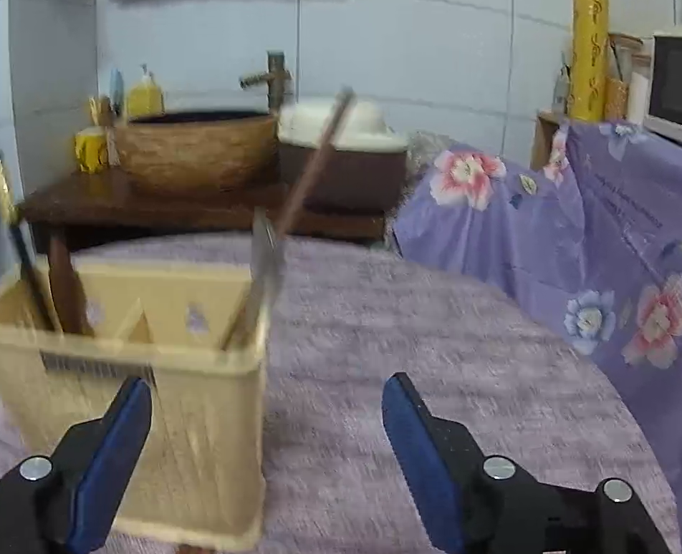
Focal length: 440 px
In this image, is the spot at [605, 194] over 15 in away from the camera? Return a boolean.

true

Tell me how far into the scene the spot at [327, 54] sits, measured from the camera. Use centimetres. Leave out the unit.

106.1

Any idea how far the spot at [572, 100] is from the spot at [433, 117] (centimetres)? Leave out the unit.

39.3

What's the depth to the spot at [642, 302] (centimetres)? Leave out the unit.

63.2

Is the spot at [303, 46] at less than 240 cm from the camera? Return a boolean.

true

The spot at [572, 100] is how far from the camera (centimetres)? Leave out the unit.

94.2

